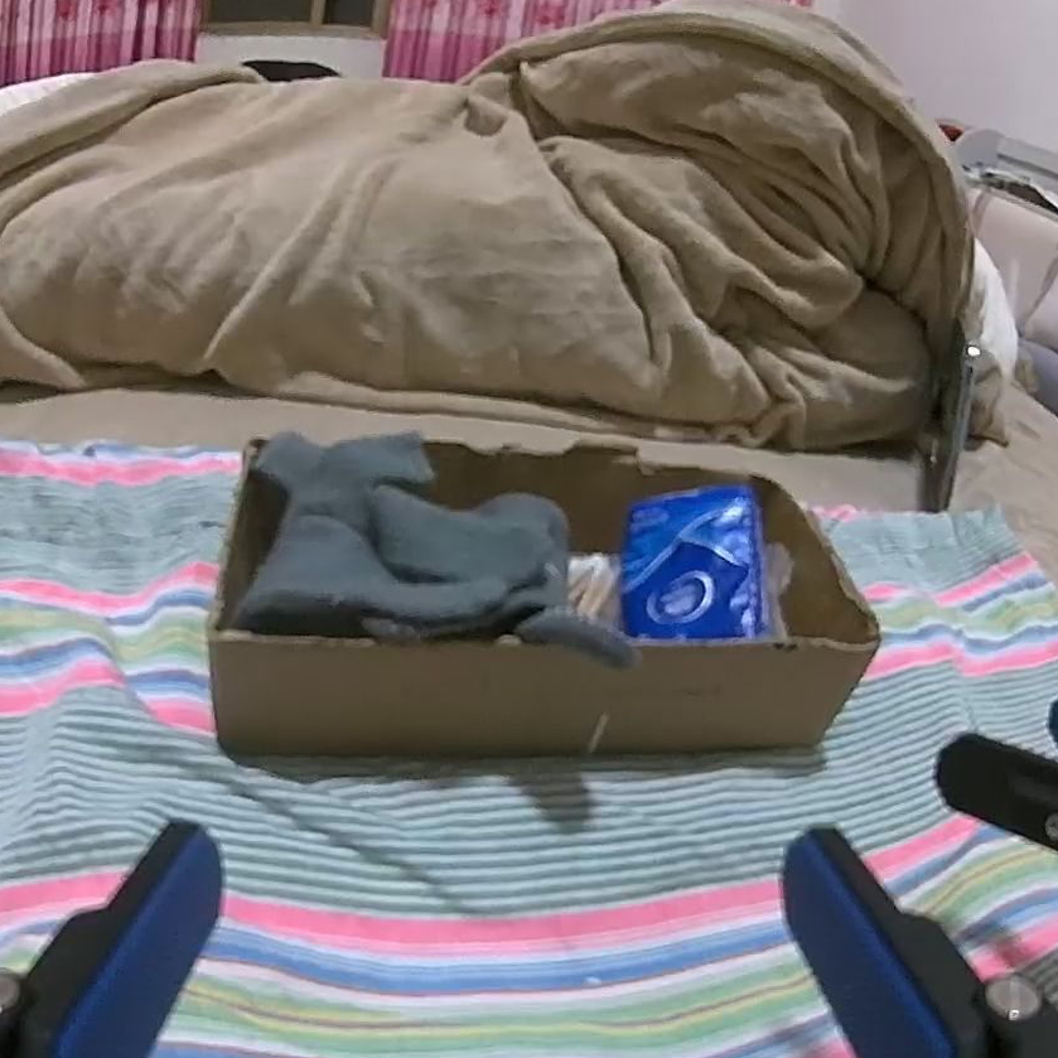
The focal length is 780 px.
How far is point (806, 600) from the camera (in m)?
0.34
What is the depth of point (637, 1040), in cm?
22.5
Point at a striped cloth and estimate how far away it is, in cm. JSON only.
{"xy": [376, 951], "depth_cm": 23.7}
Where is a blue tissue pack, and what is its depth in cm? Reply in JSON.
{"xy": [687, 566], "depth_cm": 29.8}
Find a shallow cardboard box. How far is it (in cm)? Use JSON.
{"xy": [540, 699], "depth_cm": 27.3}
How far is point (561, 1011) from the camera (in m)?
0.23
